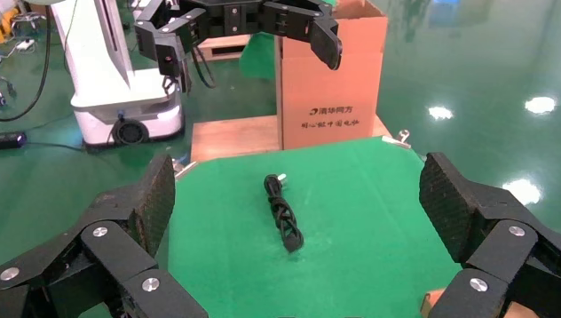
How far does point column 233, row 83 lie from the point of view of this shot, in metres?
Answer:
2.69
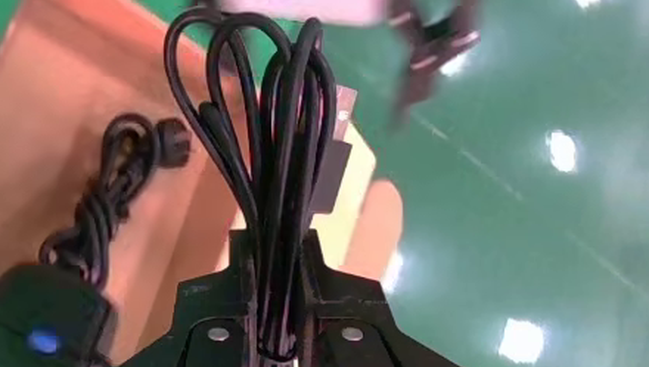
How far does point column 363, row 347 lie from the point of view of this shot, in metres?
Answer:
0.11
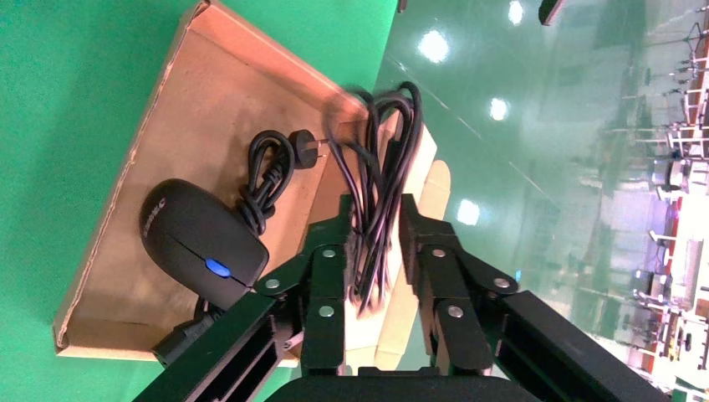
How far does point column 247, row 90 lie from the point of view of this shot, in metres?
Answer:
0.29
